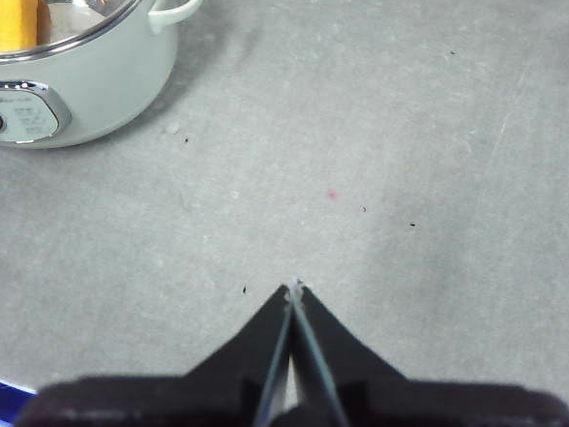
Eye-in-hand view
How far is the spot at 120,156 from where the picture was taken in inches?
17.1 in
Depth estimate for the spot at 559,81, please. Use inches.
21.8 in
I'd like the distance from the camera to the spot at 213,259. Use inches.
16.2 in
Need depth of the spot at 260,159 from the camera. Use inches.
17.9 in
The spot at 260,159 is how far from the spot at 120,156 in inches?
5.4 in
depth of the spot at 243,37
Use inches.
20.0 in
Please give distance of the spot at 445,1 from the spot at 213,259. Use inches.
18.1 in
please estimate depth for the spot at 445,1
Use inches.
22.7 in
